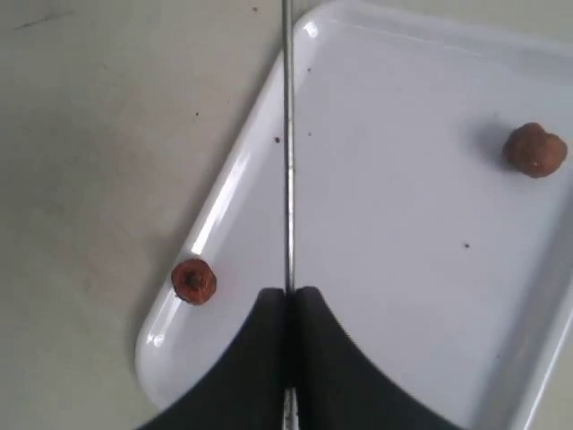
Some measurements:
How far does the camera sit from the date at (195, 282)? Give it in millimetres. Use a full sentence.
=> Relative to the camera, the date at (195, 282) sits at a depth of 251 mm.
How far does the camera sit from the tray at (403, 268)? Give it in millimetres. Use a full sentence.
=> Relative to the camera, the tray at (403, 268) sits at a depth of 228 mm.
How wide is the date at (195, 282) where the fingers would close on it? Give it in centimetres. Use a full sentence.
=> The date at (195, 282) has a width of 2.4 cm.
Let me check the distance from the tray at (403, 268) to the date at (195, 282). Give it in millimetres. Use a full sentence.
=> The tray at (403, 268) and the date at (195, 282) are 115 mm apart.
